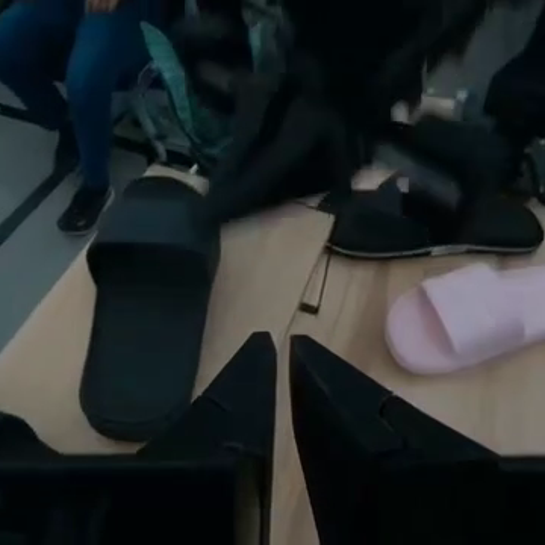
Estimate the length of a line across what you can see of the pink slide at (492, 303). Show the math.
Actual size ≈ 9.5 cm
Edges: (479, 264), (508, 351)
Size in the image = sqrt((508 - 479)^2 + (351 - 264)^2) = 92 px
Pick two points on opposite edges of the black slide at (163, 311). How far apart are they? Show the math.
Actual size ≈ 8.3 cm
Edges: (98, 299), (205, 320)
Size in the image = sqrt((205 - 98)^2 + (320 - 299)^2) = 109 px
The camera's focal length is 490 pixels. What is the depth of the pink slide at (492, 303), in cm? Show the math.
Distance from the camera = focal length * actual size / size in the image = 490 * 9.5 / 92 = 50.6 cm
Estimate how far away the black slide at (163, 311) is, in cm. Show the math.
Distance from the camera = focal length * actual size / size in the image = 490 * 8.3 / 109 = 37.3 cm
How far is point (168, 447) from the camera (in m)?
0.063
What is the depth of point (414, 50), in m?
0.229
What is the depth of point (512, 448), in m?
0.466
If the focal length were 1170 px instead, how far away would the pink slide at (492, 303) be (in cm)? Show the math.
Distance from the camera = focal length * actual size / size in the image = 1170 * 9.5 / 92 = 120.8 cm
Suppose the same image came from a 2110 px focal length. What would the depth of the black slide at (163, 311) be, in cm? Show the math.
Distance from the camera = focal length * actual size / size in the image = 2110 * 8.3 / 109 = 160.7 cm
